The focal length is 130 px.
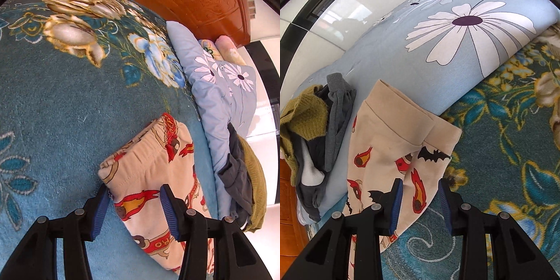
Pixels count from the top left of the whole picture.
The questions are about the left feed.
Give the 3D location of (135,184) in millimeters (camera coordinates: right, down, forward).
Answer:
(-4, 41, 118)

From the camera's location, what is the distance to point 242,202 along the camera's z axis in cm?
27.8

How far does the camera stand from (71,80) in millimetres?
113

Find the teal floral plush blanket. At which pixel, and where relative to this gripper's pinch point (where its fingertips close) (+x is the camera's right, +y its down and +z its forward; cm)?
(35, 108), offset (-8.1, -7.5, -4.3)

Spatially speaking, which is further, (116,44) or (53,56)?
(116,44)

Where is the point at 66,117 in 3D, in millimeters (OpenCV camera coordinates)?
(-64, -21, 104)

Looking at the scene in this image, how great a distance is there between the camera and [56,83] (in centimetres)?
10.1

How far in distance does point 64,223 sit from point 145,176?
86 millimetres

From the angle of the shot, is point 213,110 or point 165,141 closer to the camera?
point 165,141

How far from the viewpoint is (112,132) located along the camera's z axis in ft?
0.444

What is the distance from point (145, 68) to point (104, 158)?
0.180 metres

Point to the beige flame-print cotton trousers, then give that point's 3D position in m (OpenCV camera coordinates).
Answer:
(149, 168), at (0.010, 0.028, 0.130)

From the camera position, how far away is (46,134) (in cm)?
8.8

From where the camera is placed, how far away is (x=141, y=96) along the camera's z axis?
18.4 cm

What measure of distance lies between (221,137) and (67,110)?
1.151 feet

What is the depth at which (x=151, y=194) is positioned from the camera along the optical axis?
124mm

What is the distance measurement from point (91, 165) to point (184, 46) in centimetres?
40.0

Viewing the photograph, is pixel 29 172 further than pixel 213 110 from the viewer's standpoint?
No

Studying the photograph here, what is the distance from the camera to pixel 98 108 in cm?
12.9
